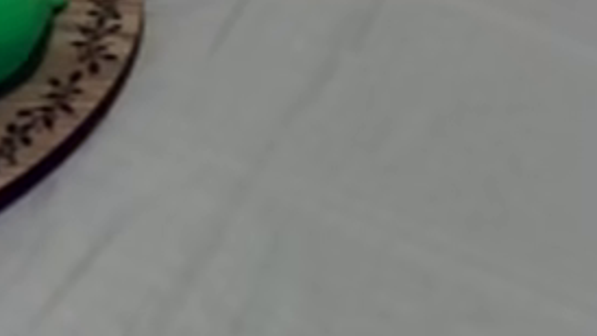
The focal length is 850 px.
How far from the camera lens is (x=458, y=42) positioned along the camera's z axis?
441 mm

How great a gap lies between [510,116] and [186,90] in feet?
0.513

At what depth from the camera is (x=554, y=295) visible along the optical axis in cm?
32.8

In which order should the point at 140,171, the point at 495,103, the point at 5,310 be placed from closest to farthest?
the point at 5,310 → the point at 140,171 → the point at 495,103

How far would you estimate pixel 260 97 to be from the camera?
395mm

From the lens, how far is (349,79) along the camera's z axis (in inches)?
16.14

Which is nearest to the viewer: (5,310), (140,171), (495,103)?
(5,310)

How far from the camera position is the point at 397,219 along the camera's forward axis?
351 mm

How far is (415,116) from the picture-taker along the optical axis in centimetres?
39.6

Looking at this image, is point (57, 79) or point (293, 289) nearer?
point (293, 289)

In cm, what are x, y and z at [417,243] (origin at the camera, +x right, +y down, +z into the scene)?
(4.8, 3.1, 34.2)

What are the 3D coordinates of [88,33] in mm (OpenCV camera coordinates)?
(-103, -65, 401)

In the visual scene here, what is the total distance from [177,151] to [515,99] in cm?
16.9

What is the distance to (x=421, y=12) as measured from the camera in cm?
45.6

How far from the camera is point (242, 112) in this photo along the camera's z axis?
1.273 feet

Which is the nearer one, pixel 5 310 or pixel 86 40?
pixel 5 310

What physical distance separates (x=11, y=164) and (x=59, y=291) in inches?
2.45

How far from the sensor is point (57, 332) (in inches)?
11.78

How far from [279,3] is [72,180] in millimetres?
158

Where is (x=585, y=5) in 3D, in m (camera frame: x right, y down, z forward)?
(0.170, -0.100, 0.486)

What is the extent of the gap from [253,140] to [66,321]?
0.120 m

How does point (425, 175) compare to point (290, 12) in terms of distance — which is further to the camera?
point (290, 12)
